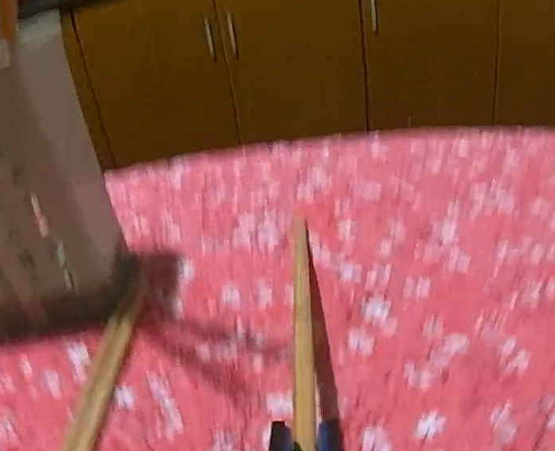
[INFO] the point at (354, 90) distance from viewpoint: 136 centimeters.
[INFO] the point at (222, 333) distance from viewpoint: 22 centimeters.
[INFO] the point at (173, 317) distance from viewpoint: 23 centimeters.
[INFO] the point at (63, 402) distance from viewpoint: 19 centimeters.
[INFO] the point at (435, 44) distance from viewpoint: 129 centimeters.
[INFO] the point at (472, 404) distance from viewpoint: 17 centimeters.
